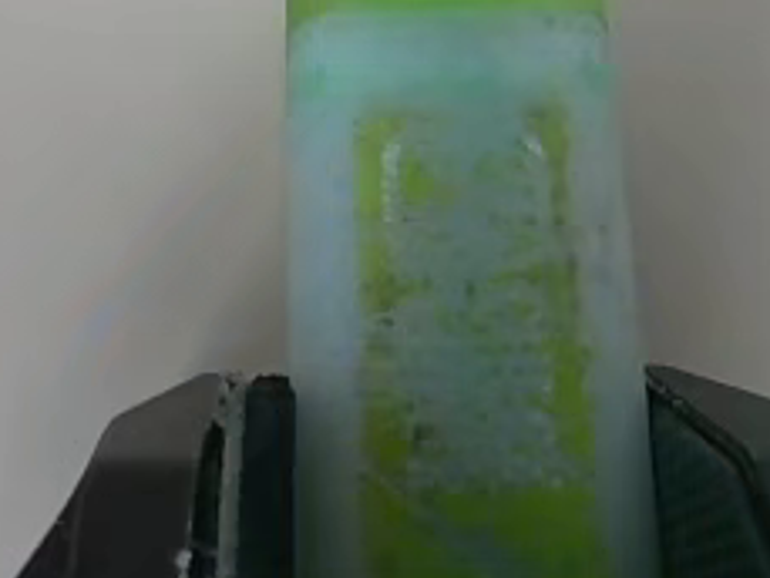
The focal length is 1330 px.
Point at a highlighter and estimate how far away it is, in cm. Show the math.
Position in the image: (469, 381)
Endpoints: (299, 390), (644, 373)
Span in pixels = sqrt((644 - 299)^2 + (390 - 373)^2) = 345 px
Actual span ≈ 2.2 cm
Distance = focal length * actual span / span in pixels = 1330 * 2.2 / 345 = 8.5 cm
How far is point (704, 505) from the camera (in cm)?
7.6
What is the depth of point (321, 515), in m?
0.081
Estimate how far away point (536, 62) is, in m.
0.090
